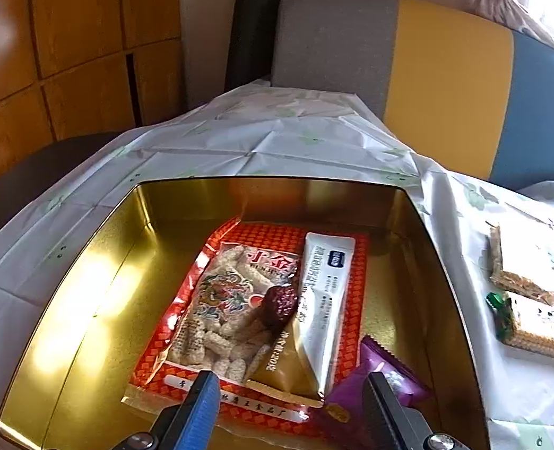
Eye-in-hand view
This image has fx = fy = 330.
purple wrapped sweet position in the image:
column 348, row 406
depth to the green-ended cracker pack:
8.0 inches
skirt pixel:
not in this picture
